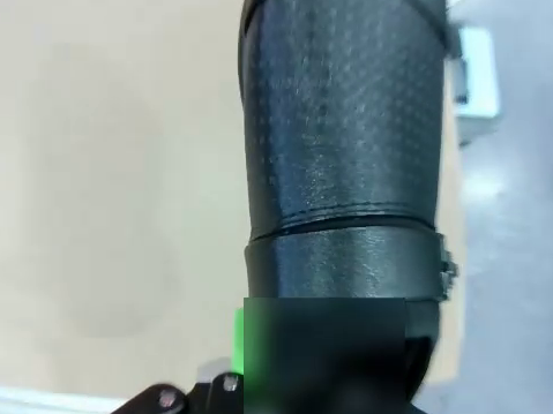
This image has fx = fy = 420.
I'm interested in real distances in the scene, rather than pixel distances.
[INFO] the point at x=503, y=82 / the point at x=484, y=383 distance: 105 centimetres.
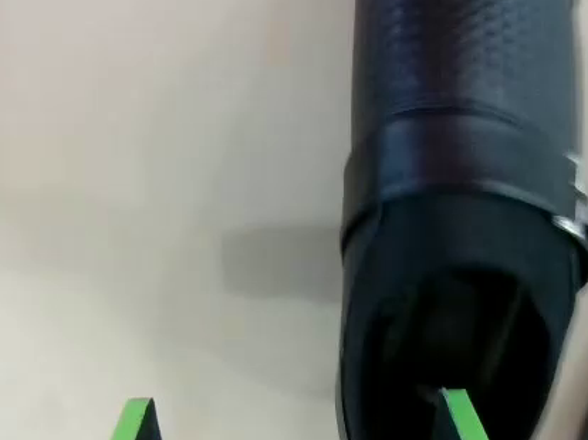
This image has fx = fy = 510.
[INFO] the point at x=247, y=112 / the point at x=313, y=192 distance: 4 centimetres.
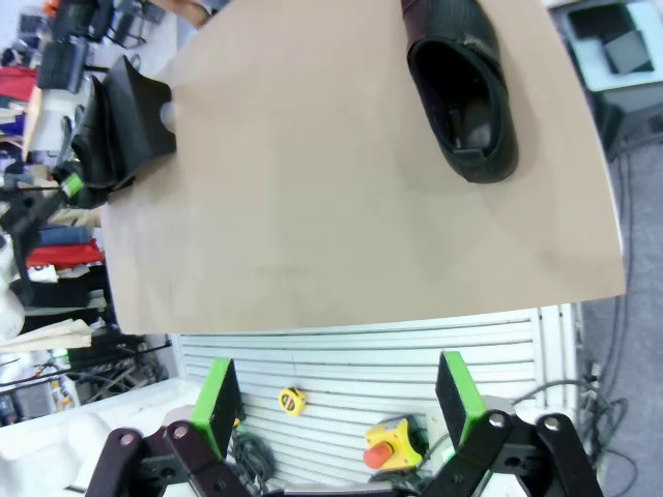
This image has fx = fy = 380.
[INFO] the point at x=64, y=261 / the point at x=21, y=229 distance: 142 centimetres.
